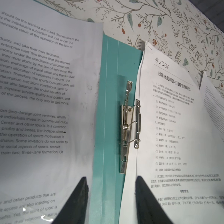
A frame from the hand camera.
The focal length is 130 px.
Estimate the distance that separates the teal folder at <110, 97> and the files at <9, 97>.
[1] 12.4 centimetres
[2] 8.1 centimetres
1
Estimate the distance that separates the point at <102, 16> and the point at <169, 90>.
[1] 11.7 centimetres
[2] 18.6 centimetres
2
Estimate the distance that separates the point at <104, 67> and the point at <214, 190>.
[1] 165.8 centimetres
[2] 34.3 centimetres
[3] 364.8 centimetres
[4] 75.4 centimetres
2
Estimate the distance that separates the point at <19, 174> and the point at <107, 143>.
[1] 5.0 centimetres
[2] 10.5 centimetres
2
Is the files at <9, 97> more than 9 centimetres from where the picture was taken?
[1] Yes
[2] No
1
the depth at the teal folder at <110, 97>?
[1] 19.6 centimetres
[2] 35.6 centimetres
1
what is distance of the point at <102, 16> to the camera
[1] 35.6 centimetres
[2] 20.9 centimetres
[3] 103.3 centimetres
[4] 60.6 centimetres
2
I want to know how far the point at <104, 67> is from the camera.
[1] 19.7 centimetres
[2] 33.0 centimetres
1
